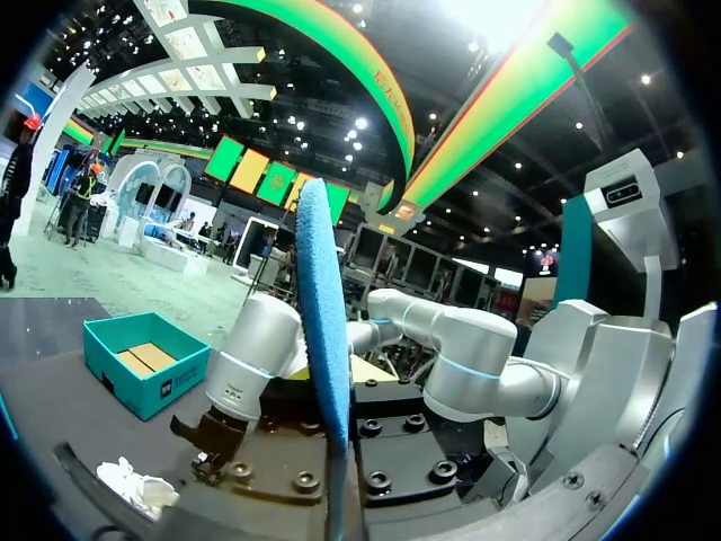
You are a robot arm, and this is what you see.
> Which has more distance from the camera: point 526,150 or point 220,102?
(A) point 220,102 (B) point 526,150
A
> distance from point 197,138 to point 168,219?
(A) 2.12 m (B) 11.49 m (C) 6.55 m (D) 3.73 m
D
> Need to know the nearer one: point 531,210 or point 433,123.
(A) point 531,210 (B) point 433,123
B
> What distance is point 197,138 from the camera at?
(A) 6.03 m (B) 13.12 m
A
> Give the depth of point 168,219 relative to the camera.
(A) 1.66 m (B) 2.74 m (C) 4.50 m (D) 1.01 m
C
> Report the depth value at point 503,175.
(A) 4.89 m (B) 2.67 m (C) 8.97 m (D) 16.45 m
A
